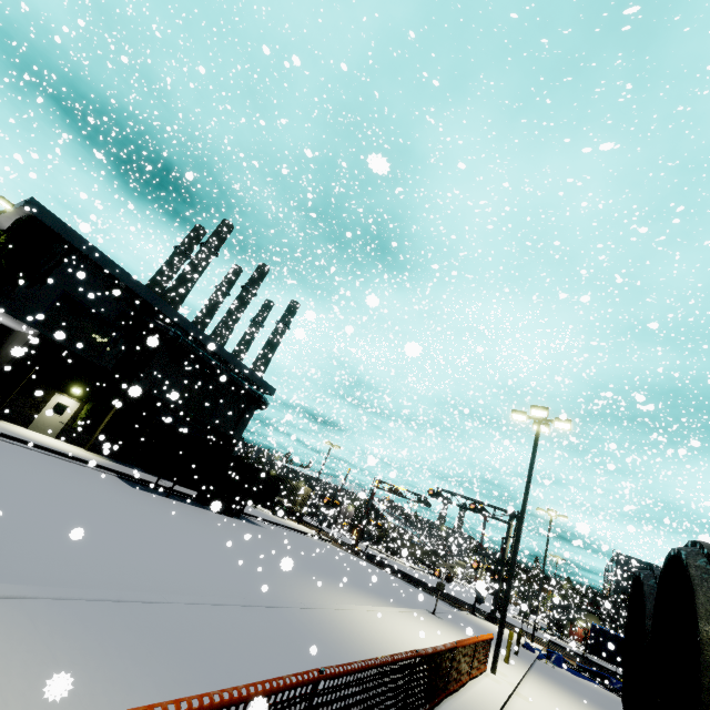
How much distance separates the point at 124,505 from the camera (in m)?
14.1

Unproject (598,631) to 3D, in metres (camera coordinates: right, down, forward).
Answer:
(17.53, 19.93, 25.56)

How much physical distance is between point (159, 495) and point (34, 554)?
48.0 feet

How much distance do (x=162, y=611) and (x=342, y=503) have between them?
73.8 m

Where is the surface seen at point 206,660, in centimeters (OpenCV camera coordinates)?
(-223, 461, 536)

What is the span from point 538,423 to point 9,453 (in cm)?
2225

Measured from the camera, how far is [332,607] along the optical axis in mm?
11453

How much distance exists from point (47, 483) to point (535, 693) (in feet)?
62.3

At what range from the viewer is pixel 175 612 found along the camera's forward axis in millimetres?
6430

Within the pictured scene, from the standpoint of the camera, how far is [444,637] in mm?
14828

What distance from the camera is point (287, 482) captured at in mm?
45625

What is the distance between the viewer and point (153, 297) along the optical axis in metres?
24.4

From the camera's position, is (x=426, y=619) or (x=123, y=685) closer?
(x=123, y=685)

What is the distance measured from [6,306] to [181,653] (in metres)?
22.7

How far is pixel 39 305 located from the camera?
20406 millimetres

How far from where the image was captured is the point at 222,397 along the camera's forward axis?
102 ft

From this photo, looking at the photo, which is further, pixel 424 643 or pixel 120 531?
pixel 424 643

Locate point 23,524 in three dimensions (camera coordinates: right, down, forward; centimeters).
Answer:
(-753, 385, 807)

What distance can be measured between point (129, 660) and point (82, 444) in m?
23.5

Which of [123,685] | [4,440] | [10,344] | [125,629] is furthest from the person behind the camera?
[10,344]

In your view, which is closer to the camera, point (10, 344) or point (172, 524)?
point (172, 524)

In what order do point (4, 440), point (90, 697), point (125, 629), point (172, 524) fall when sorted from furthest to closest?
point (4, 440) → point (172, 524) → point (125, 629) → point (90, 697)

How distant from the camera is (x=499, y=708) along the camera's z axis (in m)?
9.14
